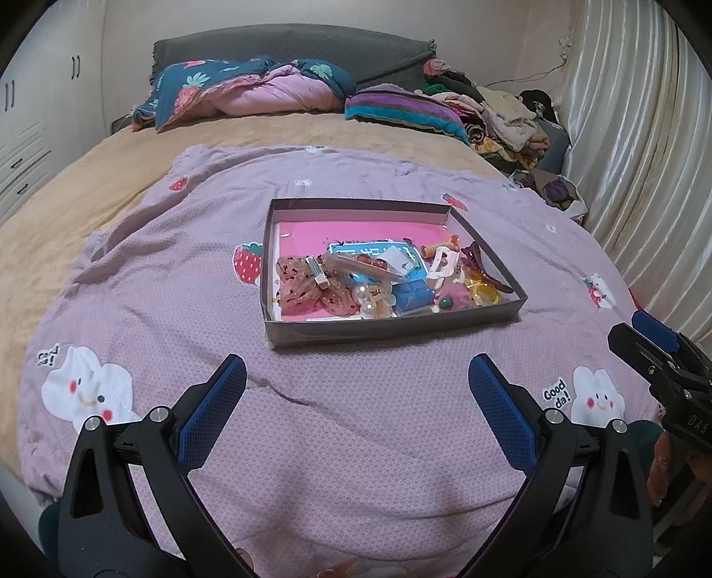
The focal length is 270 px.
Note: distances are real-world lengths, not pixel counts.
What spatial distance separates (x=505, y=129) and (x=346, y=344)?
1843mm

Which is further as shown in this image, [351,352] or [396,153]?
[396,153]

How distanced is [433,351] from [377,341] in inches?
2.36

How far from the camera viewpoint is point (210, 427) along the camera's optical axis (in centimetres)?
7.3

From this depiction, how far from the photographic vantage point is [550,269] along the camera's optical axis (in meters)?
0.41

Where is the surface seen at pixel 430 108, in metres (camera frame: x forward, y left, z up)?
(1.075, -0.354, 0.833)

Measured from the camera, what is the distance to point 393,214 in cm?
43.3

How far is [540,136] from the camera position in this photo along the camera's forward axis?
139.0cm

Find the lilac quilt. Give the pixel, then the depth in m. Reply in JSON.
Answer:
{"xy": [178, 276], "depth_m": 0.288}

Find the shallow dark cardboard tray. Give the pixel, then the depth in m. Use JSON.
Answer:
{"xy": [392, 327], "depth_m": 0.251}

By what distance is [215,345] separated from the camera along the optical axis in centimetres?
23.1

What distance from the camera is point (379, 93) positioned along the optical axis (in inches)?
41.78

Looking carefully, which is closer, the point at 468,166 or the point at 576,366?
the point at 576,366

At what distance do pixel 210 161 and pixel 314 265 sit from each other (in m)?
0.45

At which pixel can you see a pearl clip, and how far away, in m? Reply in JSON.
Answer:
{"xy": [372, 300], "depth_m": 0.273}

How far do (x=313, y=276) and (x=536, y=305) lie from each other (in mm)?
314

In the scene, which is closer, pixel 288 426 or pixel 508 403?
pixel 508 403

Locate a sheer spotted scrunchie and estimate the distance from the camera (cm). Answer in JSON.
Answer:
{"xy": [303, 289], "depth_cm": 27.2}

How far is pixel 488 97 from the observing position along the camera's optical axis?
1.48 m

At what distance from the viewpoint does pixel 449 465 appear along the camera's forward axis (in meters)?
0.18

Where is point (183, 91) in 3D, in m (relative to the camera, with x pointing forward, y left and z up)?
(0.805, 0.765, 0.853)

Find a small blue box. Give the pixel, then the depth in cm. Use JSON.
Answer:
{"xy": [416, 296], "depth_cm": 28.5}
